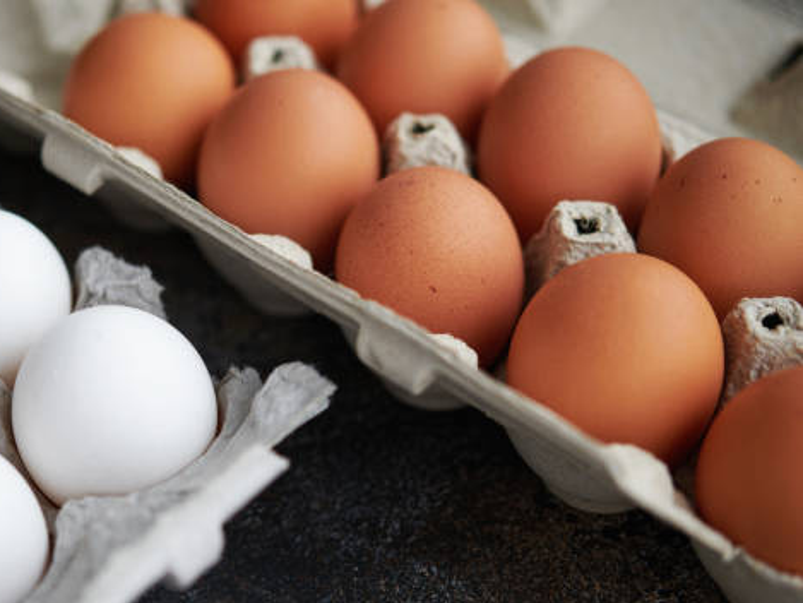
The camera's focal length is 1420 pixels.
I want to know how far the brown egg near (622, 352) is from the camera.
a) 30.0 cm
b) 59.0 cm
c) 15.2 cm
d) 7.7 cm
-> a
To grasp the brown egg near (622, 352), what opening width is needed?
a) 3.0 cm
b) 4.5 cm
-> b
